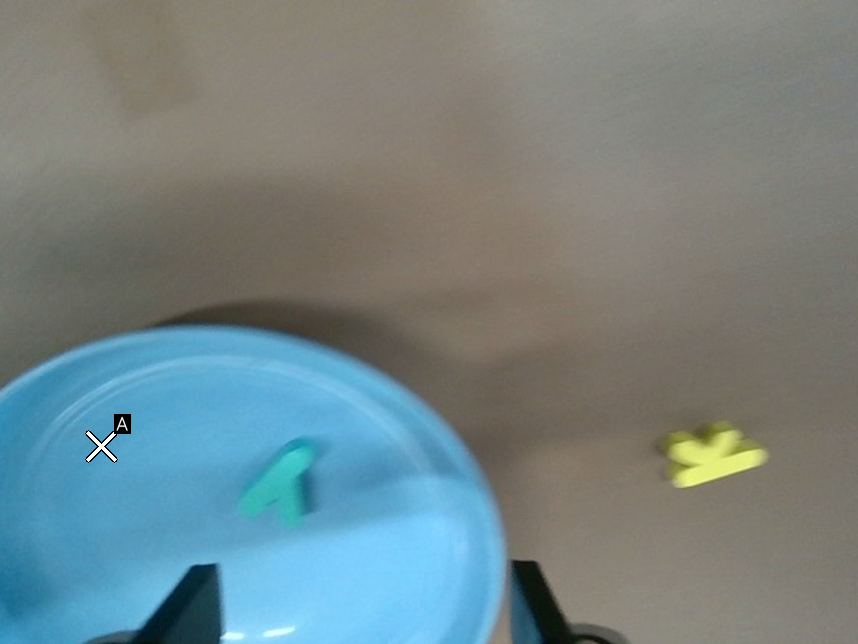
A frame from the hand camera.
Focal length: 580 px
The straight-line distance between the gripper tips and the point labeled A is 10.6 cm.
